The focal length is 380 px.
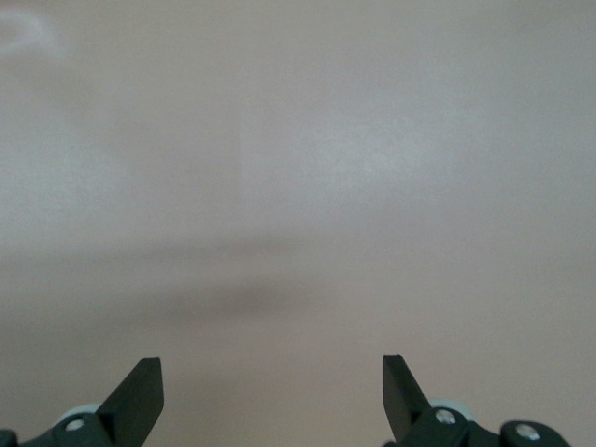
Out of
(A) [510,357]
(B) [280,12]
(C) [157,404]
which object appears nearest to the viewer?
(C) [157,404]

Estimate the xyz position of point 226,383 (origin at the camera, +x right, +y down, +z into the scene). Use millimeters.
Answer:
(-120, 269, 624)

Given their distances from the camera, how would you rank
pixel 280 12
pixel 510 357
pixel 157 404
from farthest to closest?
pixel 510 357 > pixel 280 12 > pixel 157 404

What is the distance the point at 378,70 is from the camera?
22.43 inches

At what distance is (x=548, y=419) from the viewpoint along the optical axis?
0.613 m

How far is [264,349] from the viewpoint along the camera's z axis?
0.616 m

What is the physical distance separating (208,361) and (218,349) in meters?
0.029

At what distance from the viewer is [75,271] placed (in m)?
0.613

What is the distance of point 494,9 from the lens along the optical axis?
0.556 metres

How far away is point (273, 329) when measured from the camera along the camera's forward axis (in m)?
0.613

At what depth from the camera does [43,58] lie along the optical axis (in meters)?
0.583

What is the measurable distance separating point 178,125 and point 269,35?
0.199 metres

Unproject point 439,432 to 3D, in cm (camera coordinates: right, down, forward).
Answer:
(3.7, 5.5, 9.7)

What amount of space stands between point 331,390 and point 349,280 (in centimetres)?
18.9

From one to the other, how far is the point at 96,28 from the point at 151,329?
0.487 m

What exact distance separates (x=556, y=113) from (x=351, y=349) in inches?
19.27

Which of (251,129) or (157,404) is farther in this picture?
(251,129)

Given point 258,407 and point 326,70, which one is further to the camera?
point 258,407

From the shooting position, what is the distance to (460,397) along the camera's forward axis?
0.614 m

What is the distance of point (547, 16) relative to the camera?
55.4 cm

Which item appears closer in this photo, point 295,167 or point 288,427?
point 295,167

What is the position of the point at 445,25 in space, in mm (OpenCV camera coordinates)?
(223, -299, 560)

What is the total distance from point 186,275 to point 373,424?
39.8 cm
